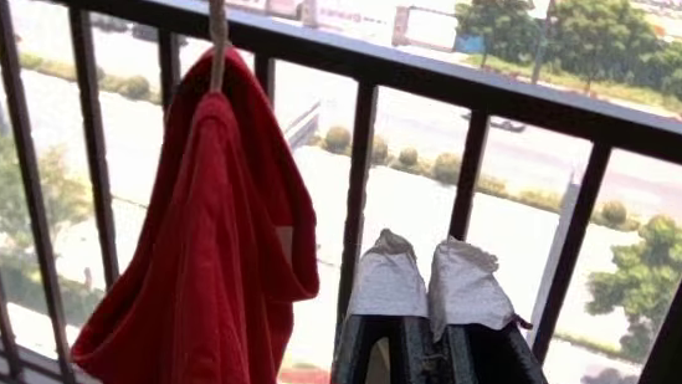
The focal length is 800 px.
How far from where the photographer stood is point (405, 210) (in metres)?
0.957

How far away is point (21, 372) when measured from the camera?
1.526m

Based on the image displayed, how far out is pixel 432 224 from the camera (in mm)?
949

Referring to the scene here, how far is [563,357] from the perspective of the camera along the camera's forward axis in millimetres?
963
